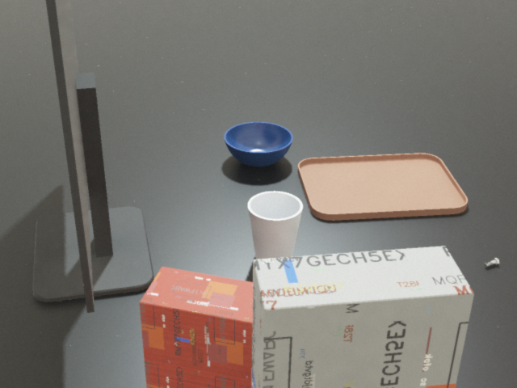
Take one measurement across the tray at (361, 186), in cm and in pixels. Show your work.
Real size ≈ 27.2 cm
Edge pixels: (304, 190), (455, 182)
Size in the image = √((455 − 304)² + (190 − 182)²) = 151 px
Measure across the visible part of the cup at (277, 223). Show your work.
Real size ≈ 7.0 cm
Edge pixels: (251, 226), (299, 222)
Size in the image = √((299 − 251)² + (226 − 222)²) = 48 px
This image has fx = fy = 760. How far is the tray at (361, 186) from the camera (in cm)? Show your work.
Distance from the camera = focal length × real size ÷ size in the image = 760 × 27.2 ÷ 151 = 136.9 cm
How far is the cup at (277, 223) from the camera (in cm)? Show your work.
Distance from the camera = focal length × real size ÷ size in the image = 760 × 7.0 ÷ 48 = 110.8 cm
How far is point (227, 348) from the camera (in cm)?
71.9
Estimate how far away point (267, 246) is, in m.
1.106
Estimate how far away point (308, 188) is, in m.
1.322
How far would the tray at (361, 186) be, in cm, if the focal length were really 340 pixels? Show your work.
Distance from the camera = focal length × real size ÷ size in the image = 340 × 27.2 ÷ 151 = 61.2 cm
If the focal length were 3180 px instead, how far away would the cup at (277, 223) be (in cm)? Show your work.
Distance from the camera = focal length × real size ÷ size in the image = 3180 × 7.0 ÷ 48 = 463.8 cm
